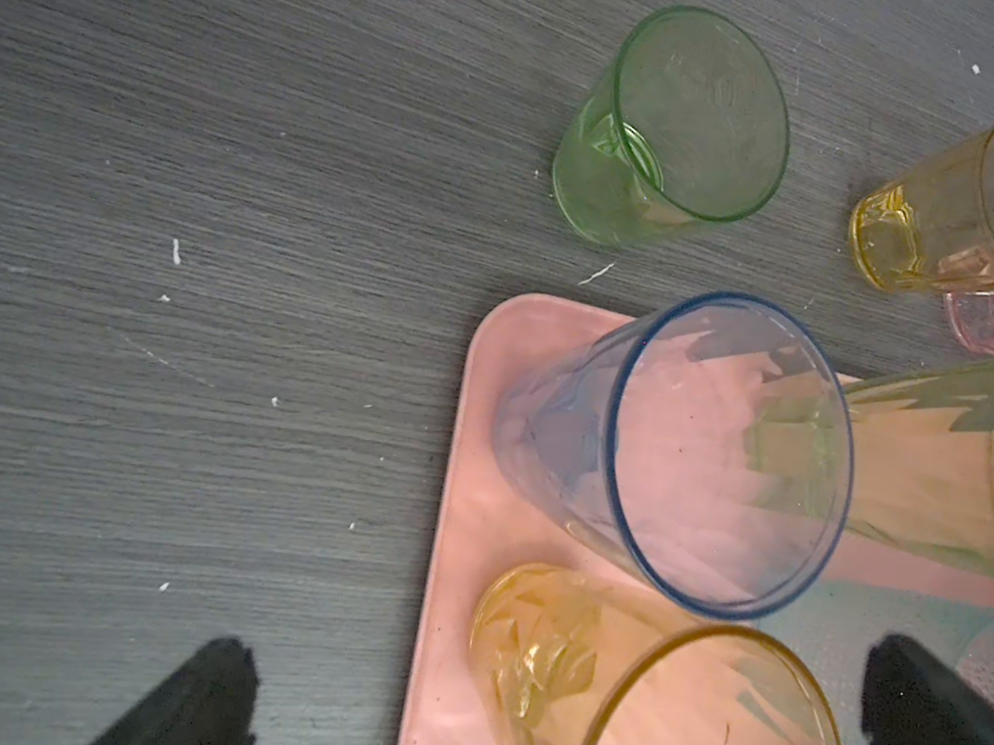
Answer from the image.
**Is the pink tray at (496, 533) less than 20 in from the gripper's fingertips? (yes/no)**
Yes

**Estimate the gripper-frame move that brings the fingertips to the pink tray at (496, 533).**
Left 0.9 in, down 4.9 in, forward 6.1 in

